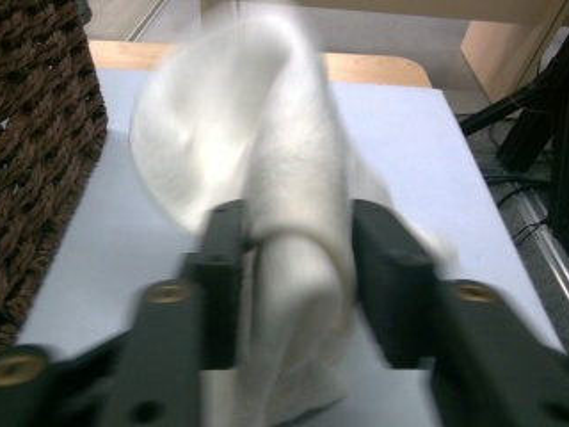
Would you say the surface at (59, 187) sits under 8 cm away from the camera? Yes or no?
No.
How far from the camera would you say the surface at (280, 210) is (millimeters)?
91 mm.
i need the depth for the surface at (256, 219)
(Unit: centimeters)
9.3 cm.
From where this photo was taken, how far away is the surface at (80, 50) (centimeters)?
18.3 cm.
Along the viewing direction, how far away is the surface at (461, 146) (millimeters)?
232 mm.
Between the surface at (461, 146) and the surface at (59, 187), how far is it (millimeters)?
216 mm.
